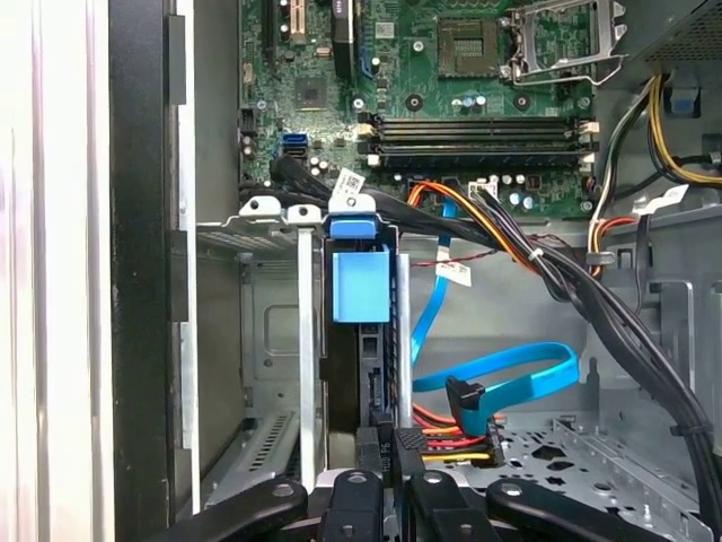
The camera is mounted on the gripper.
In this picture, how far from the camera is the spot at pixel column 161, row 495?
Answer:
0.149 m
How far do you reckon the spot at pixel column 87, row 514 is from the spot at pixel column 386, row 347?
Answer:
0.297 m
Let me know the depth of the spot at pixel column 386, row 347.
Answer:
0.175 m
Where along the depth axis is the spot at pixel column 540, row 137, counting from the camera?
Answer:
0.299 m
Which one is deeper in the image, the spot at pixel column 344, row 370 or the spot at pixel column 431, row 519?
Answer:
the spot at pixel column 344, row 370
